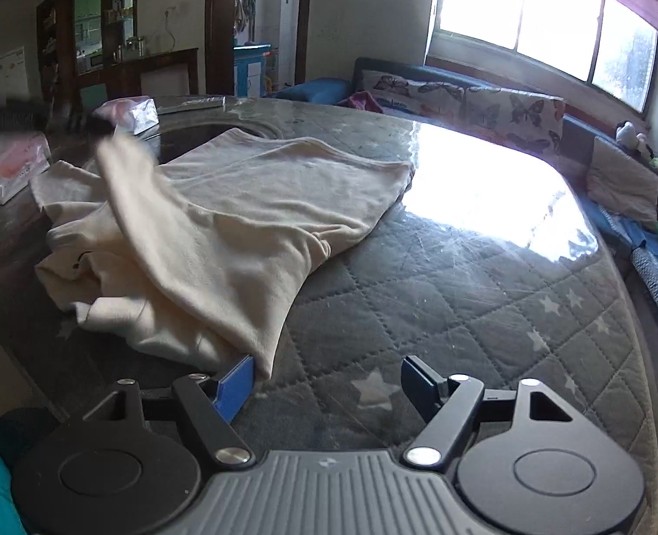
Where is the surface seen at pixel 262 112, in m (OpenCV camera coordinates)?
(-0.130, -0.305, 0.576)

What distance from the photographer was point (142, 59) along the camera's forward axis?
155.6 cm

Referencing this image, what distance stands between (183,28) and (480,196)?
2664 mm

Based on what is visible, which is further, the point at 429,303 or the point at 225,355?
the point at 429,303

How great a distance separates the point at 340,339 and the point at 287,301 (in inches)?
1.54

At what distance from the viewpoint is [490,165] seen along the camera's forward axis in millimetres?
459

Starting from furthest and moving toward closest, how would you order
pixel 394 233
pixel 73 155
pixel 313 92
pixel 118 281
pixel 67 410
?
pixel 313 92, pixel 73 155, pixel 394 233, pixel 118 281, pixel 67 410

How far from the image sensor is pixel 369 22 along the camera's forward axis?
5.178ft

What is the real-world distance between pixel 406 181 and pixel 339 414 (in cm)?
27.0

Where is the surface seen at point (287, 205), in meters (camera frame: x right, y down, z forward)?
(-0.038, -0.058, 0.295)

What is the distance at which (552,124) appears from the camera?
4.536 feet

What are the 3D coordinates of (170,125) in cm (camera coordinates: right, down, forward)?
(-30.0, -27.4, 52.2)

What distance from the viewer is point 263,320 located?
0.18 metres

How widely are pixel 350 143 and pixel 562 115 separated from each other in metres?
1.72

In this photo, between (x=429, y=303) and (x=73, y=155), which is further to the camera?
(x=73, y=155)

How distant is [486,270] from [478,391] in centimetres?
19.3

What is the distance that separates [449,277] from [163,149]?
1.423ft

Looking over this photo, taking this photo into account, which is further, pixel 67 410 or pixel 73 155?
pixel 73 155

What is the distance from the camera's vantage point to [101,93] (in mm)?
2354

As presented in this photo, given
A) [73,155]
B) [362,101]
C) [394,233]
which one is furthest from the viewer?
[362,101]

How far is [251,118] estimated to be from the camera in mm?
541

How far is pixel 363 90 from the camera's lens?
5.484 ft

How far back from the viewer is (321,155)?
1.273 feet
